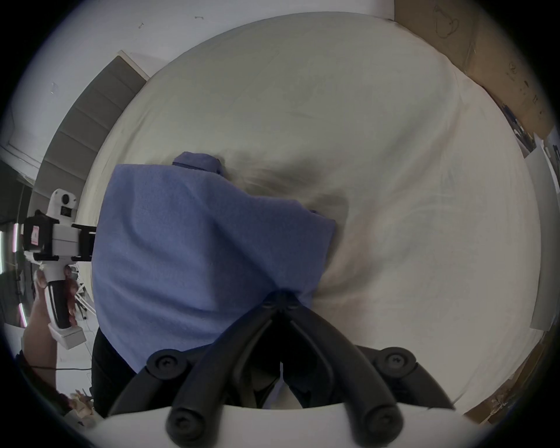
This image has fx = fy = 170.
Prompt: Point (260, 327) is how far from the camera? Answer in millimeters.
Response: That's 71mm.

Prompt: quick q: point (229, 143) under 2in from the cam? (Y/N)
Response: N

